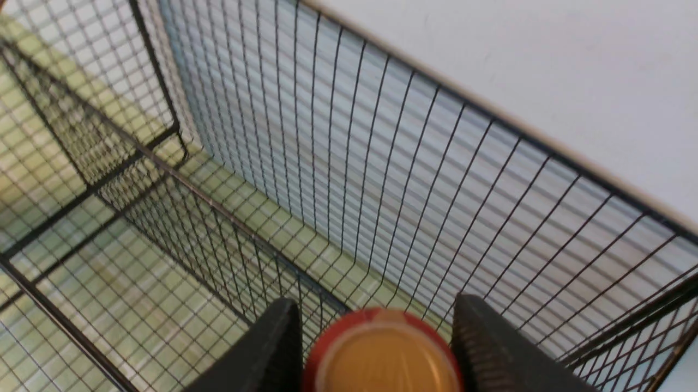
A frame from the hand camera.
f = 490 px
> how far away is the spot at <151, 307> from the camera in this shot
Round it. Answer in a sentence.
That's 42 centimetres.
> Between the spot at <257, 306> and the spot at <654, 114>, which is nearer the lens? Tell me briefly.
Going with the spot at <654, 114>.
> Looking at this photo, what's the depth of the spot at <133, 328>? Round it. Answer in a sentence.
That's 41 centimetres.
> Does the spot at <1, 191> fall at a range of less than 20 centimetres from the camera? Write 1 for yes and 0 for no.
0
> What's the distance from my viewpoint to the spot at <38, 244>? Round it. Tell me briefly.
Somewhere near 45 centimetres.
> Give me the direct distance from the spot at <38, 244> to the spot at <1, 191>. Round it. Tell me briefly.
Somewhere around 8 centimetres.
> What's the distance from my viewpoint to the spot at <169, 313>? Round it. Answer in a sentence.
The camera is 42 centimetres from the spot at <169, 313>.
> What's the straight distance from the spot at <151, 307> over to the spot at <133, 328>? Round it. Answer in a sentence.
I'd say 2 centimetres.
